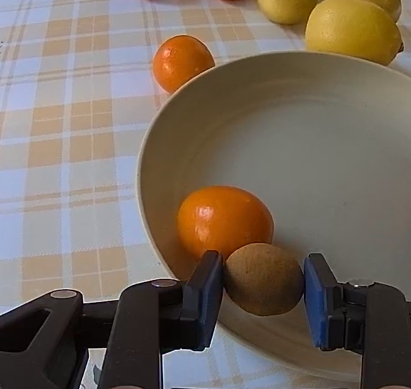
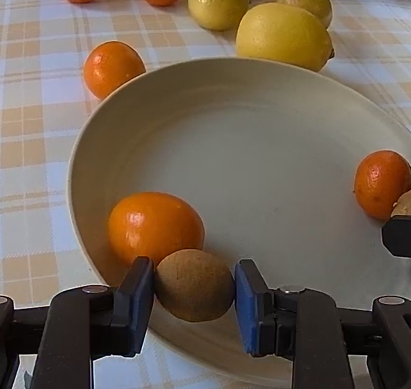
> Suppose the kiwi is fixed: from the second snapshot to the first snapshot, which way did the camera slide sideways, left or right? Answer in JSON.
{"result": "left"}
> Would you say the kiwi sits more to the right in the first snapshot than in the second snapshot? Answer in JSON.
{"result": "yes"}
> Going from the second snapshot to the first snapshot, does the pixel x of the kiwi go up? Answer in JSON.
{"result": "yes"}
